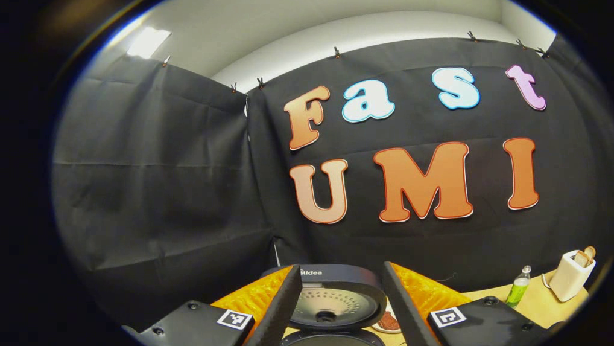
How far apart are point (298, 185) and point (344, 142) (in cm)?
34.7

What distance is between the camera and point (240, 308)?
3.10 inches

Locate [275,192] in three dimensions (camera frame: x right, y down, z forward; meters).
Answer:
(-0.185, 0.127, 1.124)

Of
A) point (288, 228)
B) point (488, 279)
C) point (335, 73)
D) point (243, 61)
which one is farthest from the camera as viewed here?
point (243, 61)

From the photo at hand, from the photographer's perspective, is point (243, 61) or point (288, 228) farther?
point (243, 61)

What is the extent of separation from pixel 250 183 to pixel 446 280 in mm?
1161

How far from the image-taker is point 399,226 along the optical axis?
0.664 m

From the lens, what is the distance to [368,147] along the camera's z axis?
2.485 ft

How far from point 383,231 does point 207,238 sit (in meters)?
0.767

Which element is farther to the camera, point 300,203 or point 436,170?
point 300,203

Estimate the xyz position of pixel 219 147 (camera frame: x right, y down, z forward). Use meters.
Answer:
(-0.494, -0.167, 0.994)

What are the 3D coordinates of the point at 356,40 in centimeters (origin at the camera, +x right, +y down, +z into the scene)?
(26.7, -98.3, 93.8)

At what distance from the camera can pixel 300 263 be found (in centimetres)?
106.4

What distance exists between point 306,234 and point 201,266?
58.5cm

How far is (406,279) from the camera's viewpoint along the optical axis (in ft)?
0.334

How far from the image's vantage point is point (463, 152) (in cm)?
52.2

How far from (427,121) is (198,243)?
3.594 feet

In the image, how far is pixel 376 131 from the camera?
0.741 m

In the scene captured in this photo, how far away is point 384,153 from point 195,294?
103.9cm

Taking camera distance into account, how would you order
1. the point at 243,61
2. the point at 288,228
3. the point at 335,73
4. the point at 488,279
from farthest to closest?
the point at 243,61
the point at 288,228
the point at 335,73
the point at 488,279

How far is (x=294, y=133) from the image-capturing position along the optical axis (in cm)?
102.3

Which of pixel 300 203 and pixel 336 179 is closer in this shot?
pixel 336 179

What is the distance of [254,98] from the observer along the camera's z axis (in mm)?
1267
